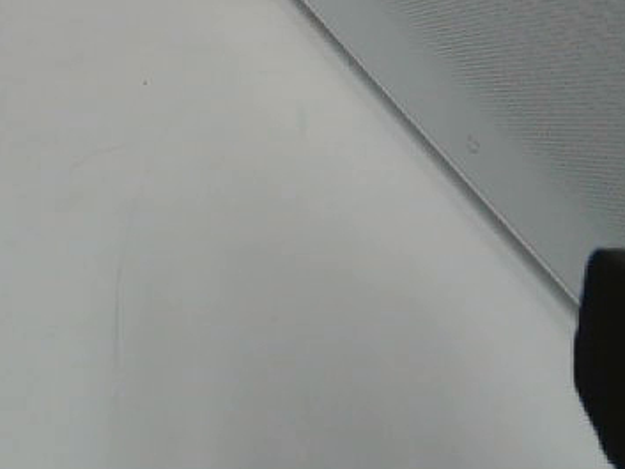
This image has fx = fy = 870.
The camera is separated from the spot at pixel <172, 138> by 484mm.
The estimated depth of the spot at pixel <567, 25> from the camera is 357mm.
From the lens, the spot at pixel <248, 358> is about 407mm away.
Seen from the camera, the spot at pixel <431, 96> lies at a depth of 467mm.
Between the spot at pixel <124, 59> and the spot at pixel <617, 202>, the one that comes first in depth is the spot at pixel <617, 202>.
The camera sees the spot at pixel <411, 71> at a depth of 474mm.
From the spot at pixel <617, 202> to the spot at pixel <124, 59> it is 295mm.
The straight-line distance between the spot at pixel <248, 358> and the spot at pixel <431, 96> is 170mm.
